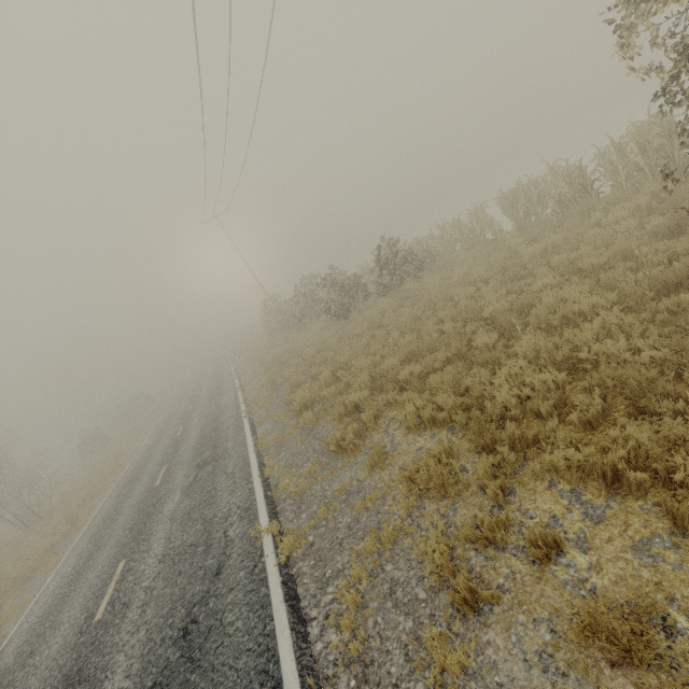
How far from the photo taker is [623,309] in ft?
19.0

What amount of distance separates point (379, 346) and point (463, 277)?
3.77m

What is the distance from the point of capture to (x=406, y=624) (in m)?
3.53

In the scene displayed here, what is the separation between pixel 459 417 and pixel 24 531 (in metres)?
25.1

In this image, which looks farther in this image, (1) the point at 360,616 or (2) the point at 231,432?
(2) the point at 231,432

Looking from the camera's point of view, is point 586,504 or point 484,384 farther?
point 484,384

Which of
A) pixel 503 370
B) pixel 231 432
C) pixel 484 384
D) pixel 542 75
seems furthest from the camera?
pixel 542 75

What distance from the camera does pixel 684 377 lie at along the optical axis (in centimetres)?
394

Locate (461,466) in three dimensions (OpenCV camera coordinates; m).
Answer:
(1.68, 1.76, 4.97)

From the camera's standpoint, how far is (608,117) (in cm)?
3231

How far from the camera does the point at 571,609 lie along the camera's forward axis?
2877 mm

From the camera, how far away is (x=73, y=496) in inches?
811

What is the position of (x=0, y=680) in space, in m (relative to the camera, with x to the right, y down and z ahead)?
(-6.86, 6.71, 6.87)

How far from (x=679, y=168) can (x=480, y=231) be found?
6658 mm

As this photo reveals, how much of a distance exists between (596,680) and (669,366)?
3.95 meters

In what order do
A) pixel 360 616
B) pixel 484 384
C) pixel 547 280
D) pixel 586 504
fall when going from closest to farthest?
pixel 586 504 < pixel 360 616 < pixel 484 384 < pixel 547 280

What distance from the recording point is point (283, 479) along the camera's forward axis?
25.1ft

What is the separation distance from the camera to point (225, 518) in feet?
23.8

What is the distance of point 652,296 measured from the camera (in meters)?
5.72
